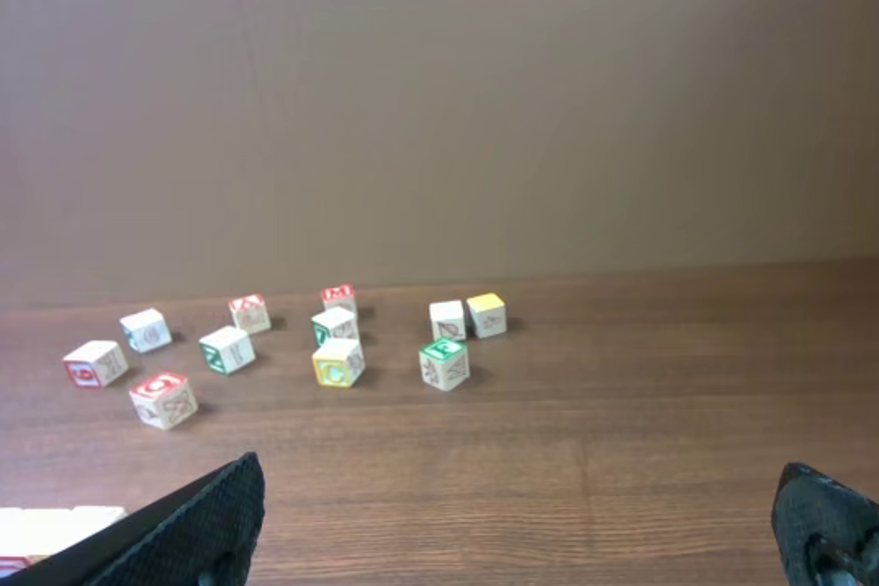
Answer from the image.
**Question:** How far does the camera sit from the bird-picture cube seen at x=446, y=354?
[A] 11.1 centimeters
[B] 43.5 centimeters
[C] 5.6 centimeters
[D] 22.0 centimeters
**Answer:** B

**Question:** How far is the bird-picture cube seen at x=446, y=354 laterally from where the fingertips are?
[A] right by 6.2 centimeters
[B] left by 6.2 centimeters
**Answer:** B

